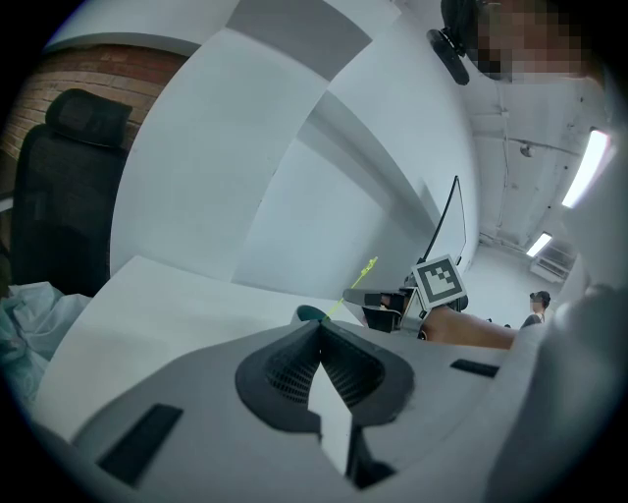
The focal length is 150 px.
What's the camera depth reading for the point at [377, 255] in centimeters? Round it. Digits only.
100
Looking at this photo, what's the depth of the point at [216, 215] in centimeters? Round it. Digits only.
35
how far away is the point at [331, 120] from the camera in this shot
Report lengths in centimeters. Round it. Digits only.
51
